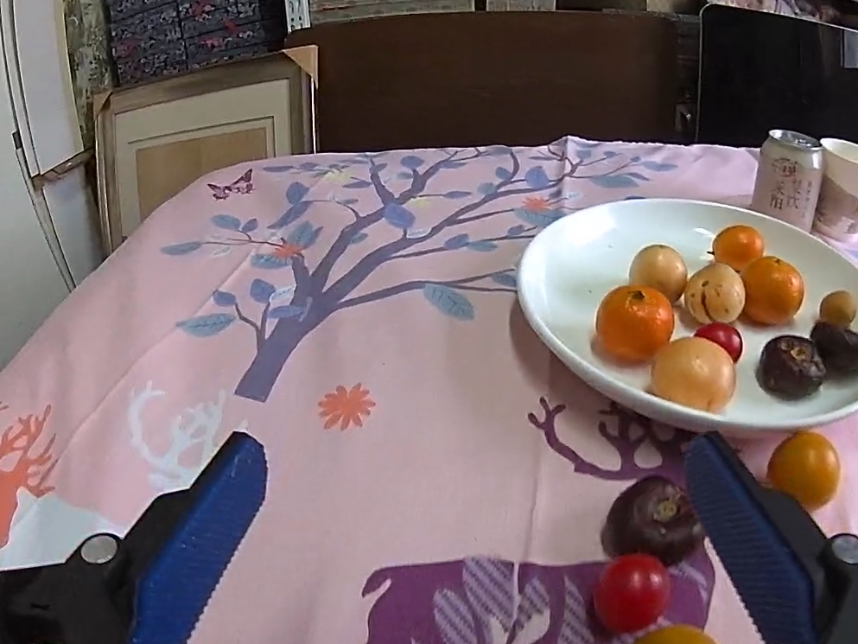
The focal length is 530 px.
Q: Is it false that the small fruit near x=633, y=314 sits left of the photo's centre?
A: yes
Q: Assuming grippers parked at each side edge of the image and the closer one picks things up, will the right gripper pick up the small fruit near x=633, y=314?
A: yes
Q: Assuming x increases rightward, does the white plate near x=580, y=256 have a smaller x-coordinate than the image's centre pixel?
A: no
